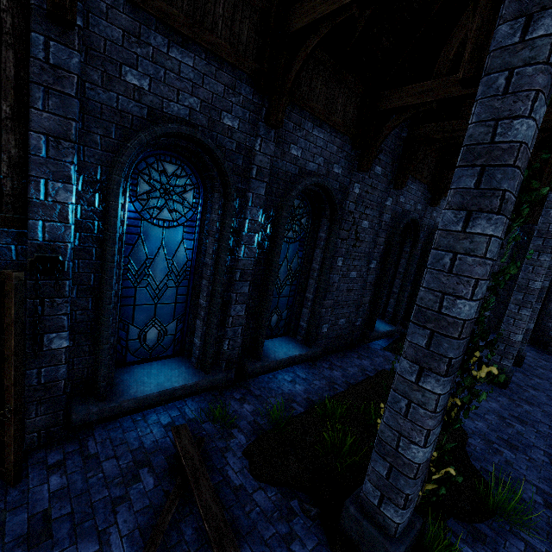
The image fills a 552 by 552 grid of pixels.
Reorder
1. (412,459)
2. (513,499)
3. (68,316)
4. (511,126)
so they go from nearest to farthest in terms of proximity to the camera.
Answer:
(511,126)
(412,459)
(68,316)
(513,499)

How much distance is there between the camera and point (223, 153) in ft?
15.2

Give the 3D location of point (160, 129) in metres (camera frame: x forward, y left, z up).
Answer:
(3.67, 1.53, 1.95)

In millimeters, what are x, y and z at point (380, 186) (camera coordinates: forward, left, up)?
(7969, -3026, 2577)

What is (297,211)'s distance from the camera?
6637mm

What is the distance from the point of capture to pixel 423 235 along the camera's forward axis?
1062 cm

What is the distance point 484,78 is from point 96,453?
6.37m

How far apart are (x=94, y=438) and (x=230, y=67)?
6082 mm

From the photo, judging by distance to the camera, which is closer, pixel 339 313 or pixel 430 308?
pixel 430 308

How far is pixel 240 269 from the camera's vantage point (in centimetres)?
538

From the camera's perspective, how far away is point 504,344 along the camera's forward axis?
27.6 feet

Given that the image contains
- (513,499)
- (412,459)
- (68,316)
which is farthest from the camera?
(513,499)

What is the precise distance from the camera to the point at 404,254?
404 inches

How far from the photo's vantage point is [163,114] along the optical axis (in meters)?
3.89

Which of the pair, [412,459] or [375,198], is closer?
[412,459]

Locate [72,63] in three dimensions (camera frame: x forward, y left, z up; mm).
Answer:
(3117, 2294, 2401)

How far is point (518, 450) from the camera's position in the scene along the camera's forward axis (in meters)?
5.70

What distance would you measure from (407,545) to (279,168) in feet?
19.1

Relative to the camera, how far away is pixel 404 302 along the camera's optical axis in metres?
11.1

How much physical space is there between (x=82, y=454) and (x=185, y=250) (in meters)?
3.38

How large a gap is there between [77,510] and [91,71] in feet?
16.9

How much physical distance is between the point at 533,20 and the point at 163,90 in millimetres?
4003
